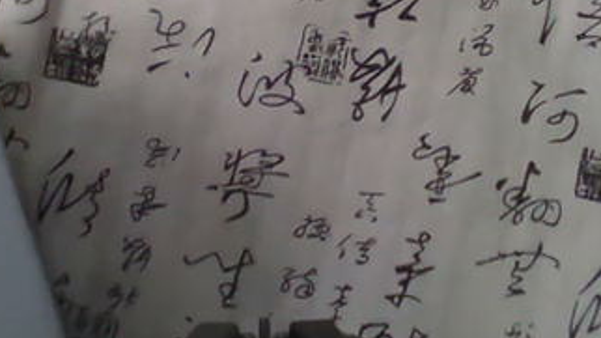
[request] How far away from the viewer does pixel (297, 211) sit? Use a full sentence.
[reply] Pixel (297, 211) has a depth from the camera of 480 millimetres.
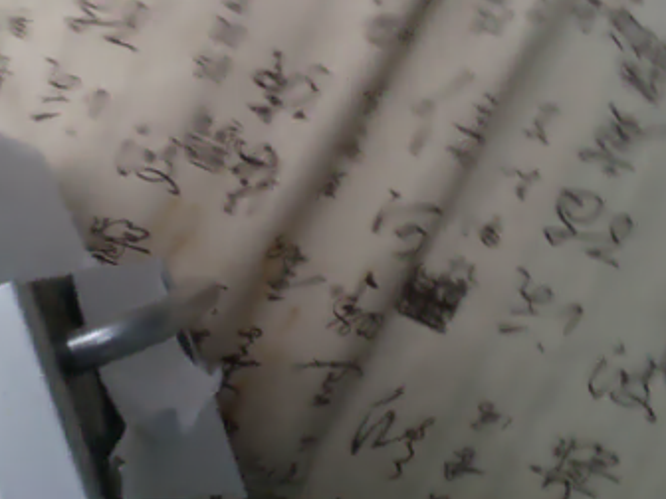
[request] How far away from the viewer does pixel (522, 58) sit? Use a full sentence.
[reply] Pixel (522, 58) has a depth from the camera of 492 millimetres.
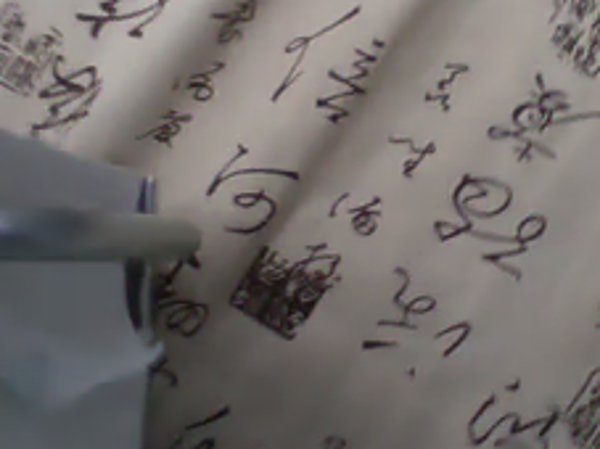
[request] How far away from the viewer does pixel (313, 56) sit? Use a full sentence.
[reply] Pixel (313, 56) has a depth from the camera of 490 millimetres.
